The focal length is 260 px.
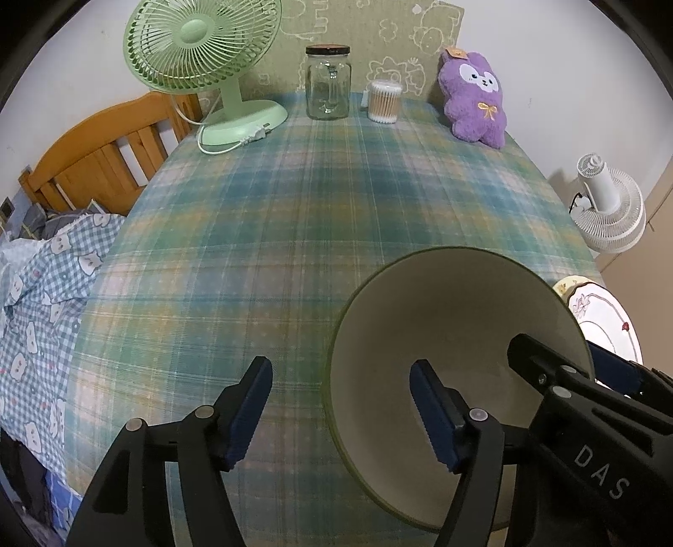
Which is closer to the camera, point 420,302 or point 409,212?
point 420,302

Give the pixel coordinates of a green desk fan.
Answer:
(202, 55)

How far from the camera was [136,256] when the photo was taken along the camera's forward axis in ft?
0.748

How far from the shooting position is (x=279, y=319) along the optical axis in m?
0.201

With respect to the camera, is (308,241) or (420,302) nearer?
(420,302)

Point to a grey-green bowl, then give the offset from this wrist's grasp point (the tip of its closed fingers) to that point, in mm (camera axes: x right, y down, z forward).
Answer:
(454, 319), offset (64, -20, 1)

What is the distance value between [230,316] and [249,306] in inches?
0.70

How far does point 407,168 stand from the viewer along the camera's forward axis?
0.307 m

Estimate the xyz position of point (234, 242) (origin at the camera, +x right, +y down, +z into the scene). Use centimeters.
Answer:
(-10.4, -5.0, 23.8)

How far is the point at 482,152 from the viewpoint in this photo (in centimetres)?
35.7

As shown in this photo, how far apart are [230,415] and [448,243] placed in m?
0.245

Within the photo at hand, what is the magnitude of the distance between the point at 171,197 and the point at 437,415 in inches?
14.41

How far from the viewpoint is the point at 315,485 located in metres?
0.141

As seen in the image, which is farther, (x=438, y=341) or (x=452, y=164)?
(x=452, y=164)

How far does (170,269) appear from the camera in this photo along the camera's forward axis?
8.68 inches

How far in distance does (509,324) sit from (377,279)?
0.082 metres

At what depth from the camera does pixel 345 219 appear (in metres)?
0.254

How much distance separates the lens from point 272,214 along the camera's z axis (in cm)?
25.7

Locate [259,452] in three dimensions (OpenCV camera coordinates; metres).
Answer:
(-0.056, 0.112, 0.151)

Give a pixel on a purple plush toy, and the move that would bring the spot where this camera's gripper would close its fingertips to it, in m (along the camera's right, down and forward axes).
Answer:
(475, 96), offset (0.244, -0.386, 0.182)

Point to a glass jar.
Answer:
[327,84]
